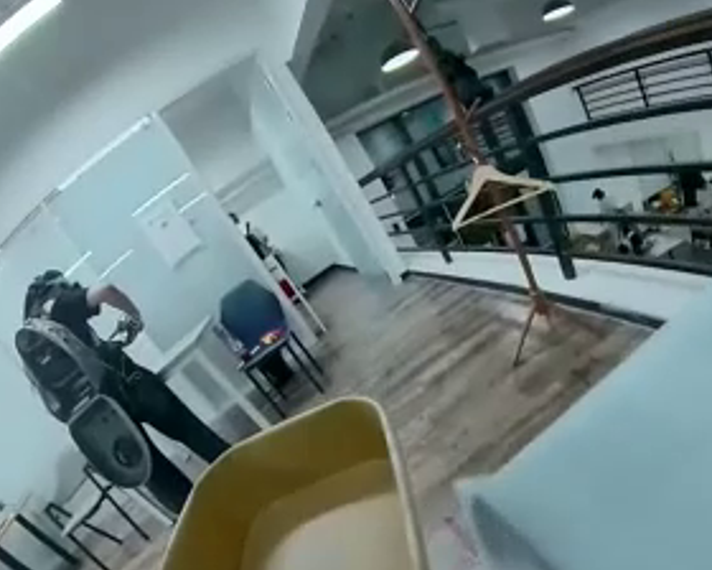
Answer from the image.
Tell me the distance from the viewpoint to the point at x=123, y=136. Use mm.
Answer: 3072
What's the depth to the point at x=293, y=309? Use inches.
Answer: 134.6
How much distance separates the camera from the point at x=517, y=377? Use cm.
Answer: 139.9
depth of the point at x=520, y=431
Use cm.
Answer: 113.0
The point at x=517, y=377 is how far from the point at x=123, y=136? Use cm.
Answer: 338.8
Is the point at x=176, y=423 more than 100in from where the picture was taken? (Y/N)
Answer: N
